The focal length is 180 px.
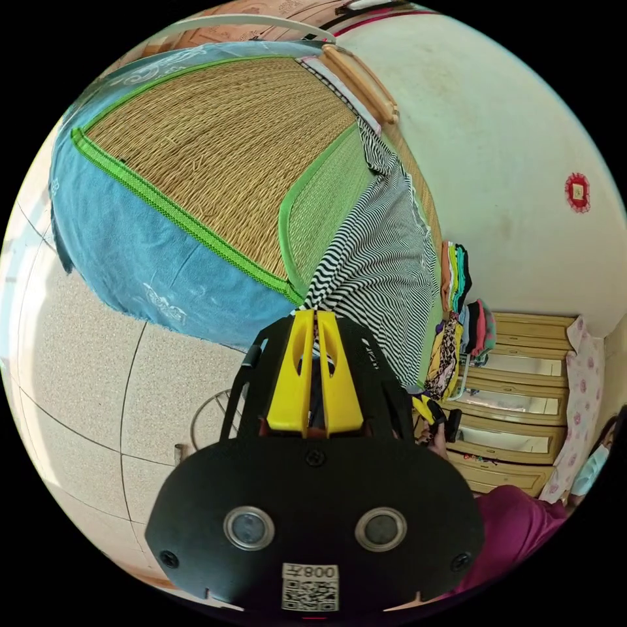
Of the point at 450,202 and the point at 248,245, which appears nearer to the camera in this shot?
the point at 248,245

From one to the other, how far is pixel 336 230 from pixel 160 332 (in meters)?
0.627

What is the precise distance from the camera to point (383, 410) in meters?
0.065

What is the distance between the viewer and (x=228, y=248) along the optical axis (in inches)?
6.27

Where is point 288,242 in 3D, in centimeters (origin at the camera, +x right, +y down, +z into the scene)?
(-3.3, -8.7, 19.8)

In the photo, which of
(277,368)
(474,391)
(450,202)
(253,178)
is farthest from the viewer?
(474,391)

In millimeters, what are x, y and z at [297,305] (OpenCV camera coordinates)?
(-24, -17, 222)

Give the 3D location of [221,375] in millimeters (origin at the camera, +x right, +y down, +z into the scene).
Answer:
(-373, 222, 636)

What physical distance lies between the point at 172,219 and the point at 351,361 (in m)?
0.183

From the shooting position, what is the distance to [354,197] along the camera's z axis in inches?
11.73

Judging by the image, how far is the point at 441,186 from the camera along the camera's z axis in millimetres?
672

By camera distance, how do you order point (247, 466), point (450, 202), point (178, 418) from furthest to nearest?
point (450, 202) → point (178, 418) → point (247, 466)

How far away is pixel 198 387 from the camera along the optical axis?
57.5cm

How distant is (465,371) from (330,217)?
61.76 inches

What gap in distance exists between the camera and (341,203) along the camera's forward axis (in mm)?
269

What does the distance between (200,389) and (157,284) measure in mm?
590

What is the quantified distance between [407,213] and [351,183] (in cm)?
31.3

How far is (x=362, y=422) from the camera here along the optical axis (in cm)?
6.3

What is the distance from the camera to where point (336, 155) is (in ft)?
0.855

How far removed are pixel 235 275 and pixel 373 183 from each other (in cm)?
36.1

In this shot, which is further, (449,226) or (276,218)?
(449,226)

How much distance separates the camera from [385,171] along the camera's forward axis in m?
0.374

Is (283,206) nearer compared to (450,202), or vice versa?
(283,206)
